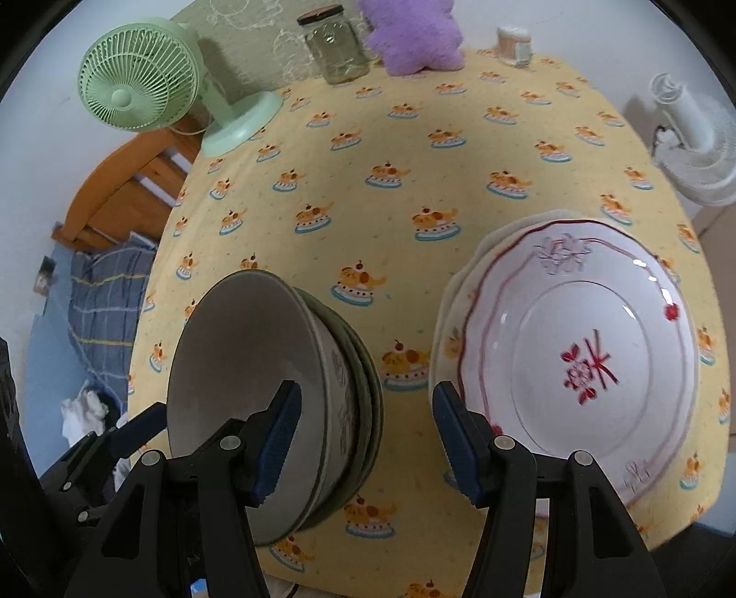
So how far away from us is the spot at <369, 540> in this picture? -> Roughly 0.158 m from the viewpoint.
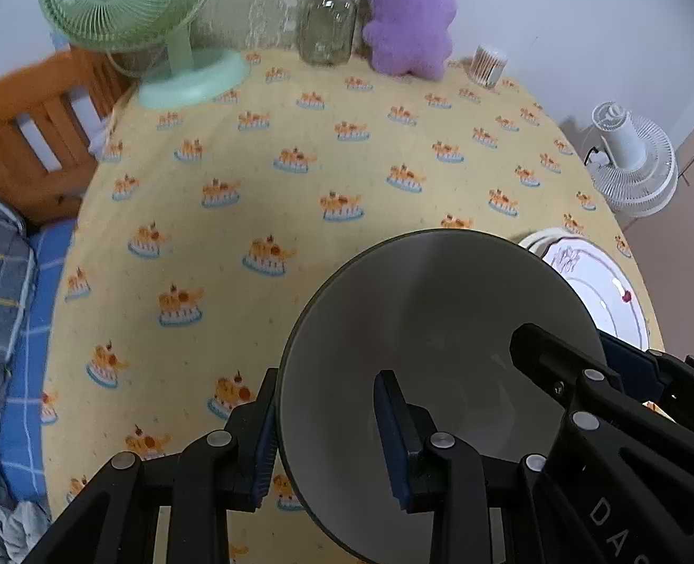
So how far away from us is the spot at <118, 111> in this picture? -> Roughly 0.396 m from the viewpoint.
